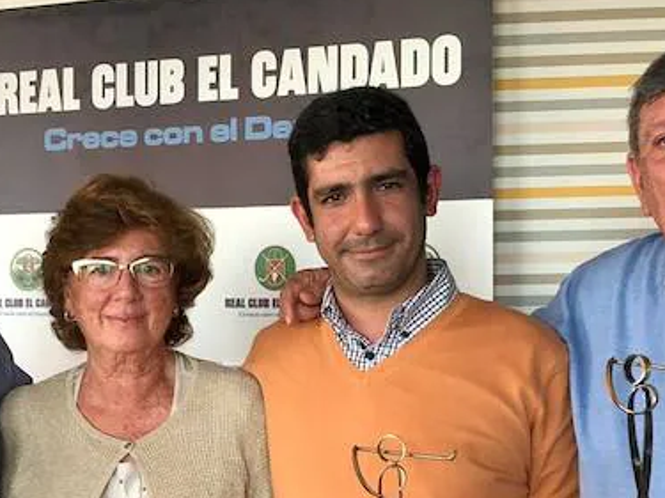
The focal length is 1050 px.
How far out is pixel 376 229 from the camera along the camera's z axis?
2035mm

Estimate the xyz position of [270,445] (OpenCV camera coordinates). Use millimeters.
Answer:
(-125, 394, 2074)

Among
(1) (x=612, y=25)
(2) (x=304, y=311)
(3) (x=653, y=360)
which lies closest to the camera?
(3) (x=653, y=360)

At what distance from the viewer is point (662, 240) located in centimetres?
208

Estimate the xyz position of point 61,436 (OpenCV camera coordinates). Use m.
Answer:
(-0.54, 0.37, 2.04)

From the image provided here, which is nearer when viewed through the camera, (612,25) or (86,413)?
(86,413)

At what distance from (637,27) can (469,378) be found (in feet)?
8.36

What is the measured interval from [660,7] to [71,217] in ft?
9.16

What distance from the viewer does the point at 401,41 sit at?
4187 millimetres

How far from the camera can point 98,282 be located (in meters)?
2.10

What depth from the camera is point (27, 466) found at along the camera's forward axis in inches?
80.6

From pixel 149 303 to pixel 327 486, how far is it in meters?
0.51

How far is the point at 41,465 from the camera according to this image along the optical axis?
2.03 metres

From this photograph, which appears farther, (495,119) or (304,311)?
(495,119)

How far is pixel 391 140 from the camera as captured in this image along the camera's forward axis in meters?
2.10

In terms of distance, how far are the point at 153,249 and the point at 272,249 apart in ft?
7.46

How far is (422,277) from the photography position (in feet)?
7.04

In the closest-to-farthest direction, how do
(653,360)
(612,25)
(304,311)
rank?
(653,360) → (304,311) → (612,25)

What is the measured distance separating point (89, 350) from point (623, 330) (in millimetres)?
1077

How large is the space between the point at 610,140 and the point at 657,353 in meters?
2.43

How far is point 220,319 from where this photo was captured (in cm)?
447

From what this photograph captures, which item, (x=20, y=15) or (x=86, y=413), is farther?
(x=20, y=15)

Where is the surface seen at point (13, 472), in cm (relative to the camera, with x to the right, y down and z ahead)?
(-65, 45, 207)
